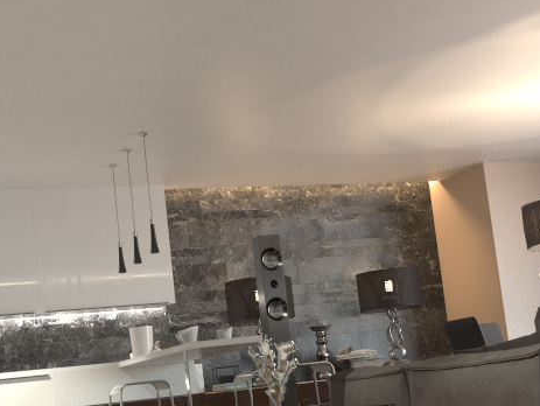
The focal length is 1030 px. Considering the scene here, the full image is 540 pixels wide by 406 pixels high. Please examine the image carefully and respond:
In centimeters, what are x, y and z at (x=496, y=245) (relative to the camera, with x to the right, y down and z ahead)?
(207, 39, 934)

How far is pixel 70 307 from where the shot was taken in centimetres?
840

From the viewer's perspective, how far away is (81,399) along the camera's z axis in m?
7.92

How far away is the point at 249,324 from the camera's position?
9.32 metres

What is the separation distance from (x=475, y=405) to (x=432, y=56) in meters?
3.53

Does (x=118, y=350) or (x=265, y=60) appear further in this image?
(x=118, y=350)

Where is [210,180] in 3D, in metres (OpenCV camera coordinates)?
(-0.52, -0.19, 8.94)

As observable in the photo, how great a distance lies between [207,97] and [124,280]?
2646 millimetres

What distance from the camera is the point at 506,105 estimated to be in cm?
751

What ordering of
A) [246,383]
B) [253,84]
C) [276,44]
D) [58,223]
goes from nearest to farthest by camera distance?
[276,44] → [253,84] → [58,223] → [246,383]

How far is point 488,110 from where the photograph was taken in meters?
7.59

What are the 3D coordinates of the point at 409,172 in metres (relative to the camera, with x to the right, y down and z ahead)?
(1.30, -0.28, 9.56)

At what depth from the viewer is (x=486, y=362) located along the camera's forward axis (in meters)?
2.96

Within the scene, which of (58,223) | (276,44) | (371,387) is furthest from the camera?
(58,223)

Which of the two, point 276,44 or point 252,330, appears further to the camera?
point 252,330

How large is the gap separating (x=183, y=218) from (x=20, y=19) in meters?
4.55

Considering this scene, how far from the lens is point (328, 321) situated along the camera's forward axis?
9.62 m

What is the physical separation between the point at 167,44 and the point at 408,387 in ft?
8.42

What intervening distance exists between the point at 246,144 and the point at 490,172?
9.17 feet

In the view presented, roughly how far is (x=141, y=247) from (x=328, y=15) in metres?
3.94

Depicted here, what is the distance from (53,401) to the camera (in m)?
7.84

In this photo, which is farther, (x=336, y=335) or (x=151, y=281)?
(x=336, y=335)

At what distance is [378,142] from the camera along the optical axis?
27.1 feet
